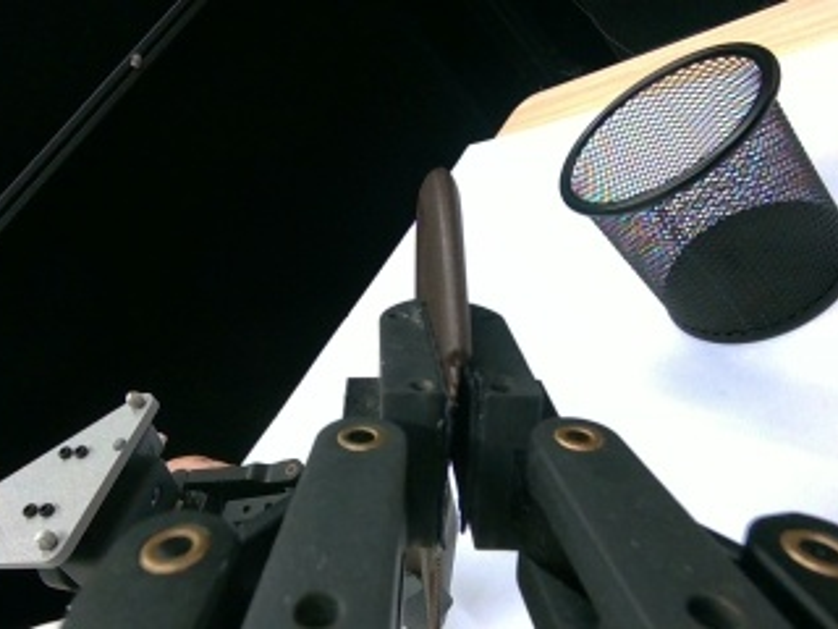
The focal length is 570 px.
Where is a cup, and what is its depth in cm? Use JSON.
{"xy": [710, 197], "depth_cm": 20.7}
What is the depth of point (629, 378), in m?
0.290
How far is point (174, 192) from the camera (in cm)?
115.2
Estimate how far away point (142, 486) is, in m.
0.214
